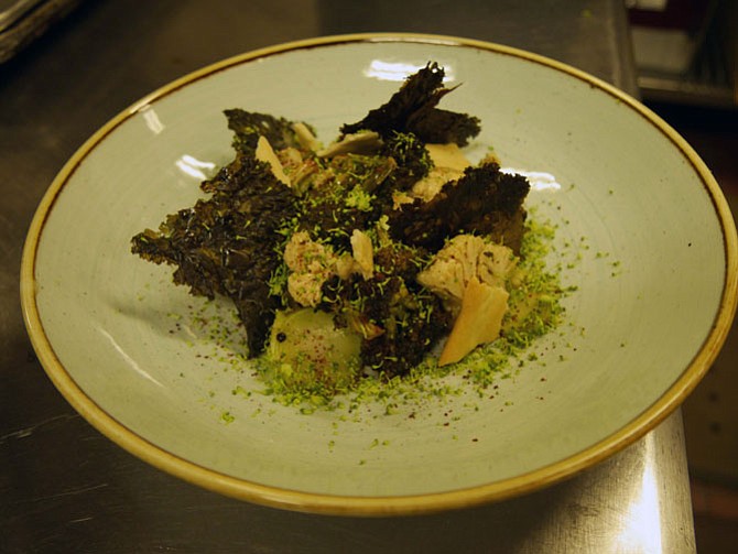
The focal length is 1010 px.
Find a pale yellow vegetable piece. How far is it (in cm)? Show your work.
Position in the image: (475, 321)
Edge pixels: (444, 365), (496, 286)
Size in pixels = √((496 - 444)² + (365 - 286)²) = 95 px
Real size ≈ 3.3 cm
Distance from the camera = focal length × real size / size in pixels = 1010 × 3.3 / 95 = 35.1 cm
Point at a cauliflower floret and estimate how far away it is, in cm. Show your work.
Position in the image: (466, 268)
Edge pixels: (422, 284), (511, 250)
Size in pixels = √((511 - 422)² + (284 - 250)²) = 95 px
Real size ≈ 3.4 cm
Distance from the camera = focal length × real size / size in pixels = 1010 × 3.4 / 95 = 36.1 cm
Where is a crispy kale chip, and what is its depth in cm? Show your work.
Position in the image: (228, 242)
Edge pixels: (239, 152), (250, 355)
Size in pixels = √((250 - 239)² + (355 - 152)²) = 203 px
Real size ≈ 7.3 cm
Distance from the camera = focal length × real size / size in pixels = 1010 × 7.3 / 203 = 36.3 cm
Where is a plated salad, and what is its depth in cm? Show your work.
Position in the image: (364, 245)
Edge pixels: (136, 235), (542, 254)
Size in pixels = √((542 - 136)² + (254 - 235)²) = 406 px
Real size ≈ 14.7 cm
Distance from the camera = focal length × real size / size in pixels = 1010 × 14.7 / 406 = 36.6 cm
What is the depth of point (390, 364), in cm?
35.3
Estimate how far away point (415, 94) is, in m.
0.39
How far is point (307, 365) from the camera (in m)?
0.36
